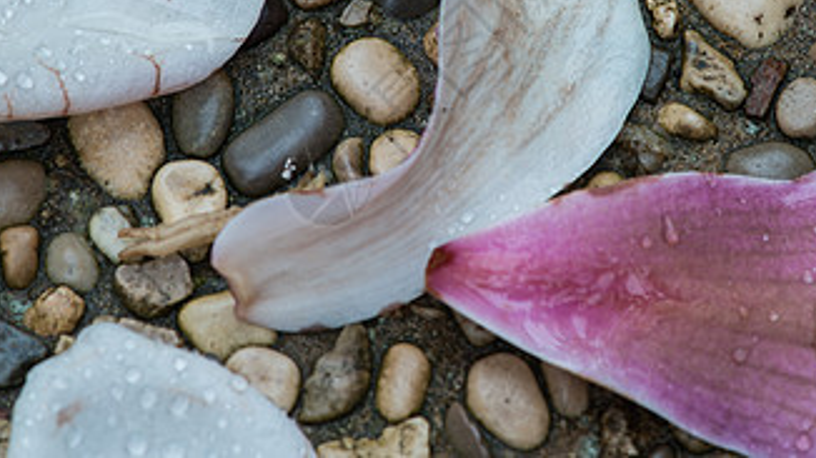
- From the camera's point of view, is the speckled stone @ [284, 143] more than 60 cm away?
1) Yes
2) No
- 2)
- Estimate depth: the white magnolia petal @ [479, 131].
1) 29.8 cm
2) 20.5 cm
- 1)
- How much distance separates the camera from point [504, 136]?
1) 59.2 cm
2) 15.1 cm
3) 117.5 cm
4) 29.9 cm
- 4)
